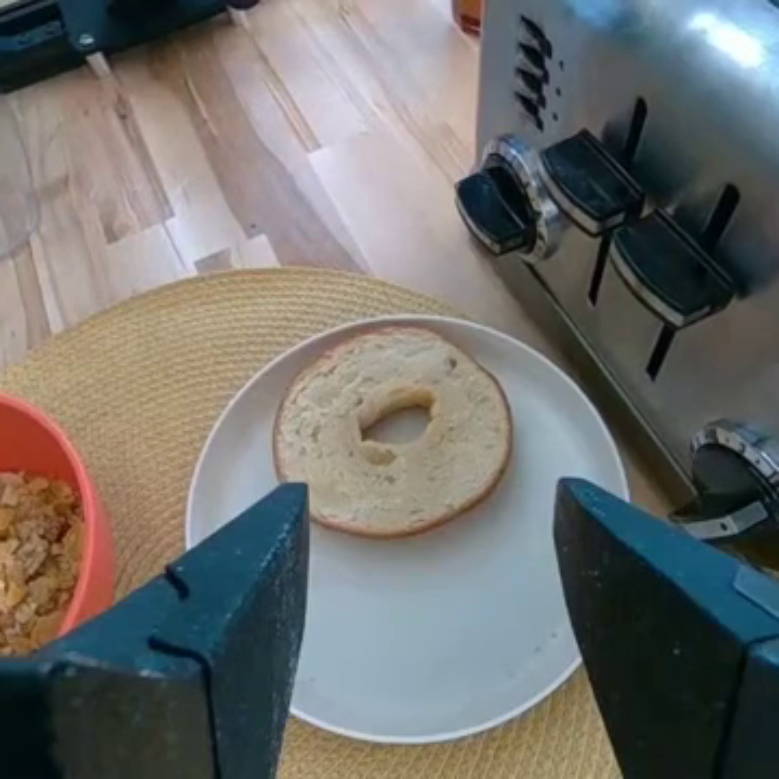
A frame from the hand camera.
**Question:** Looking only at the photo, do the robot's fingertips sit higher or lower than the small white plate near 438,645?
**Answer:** higher

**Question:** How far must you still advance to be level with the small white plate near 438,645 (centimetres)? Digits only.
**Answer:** 13.0

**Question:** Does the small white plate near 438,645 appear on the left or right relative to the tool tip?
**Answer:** right

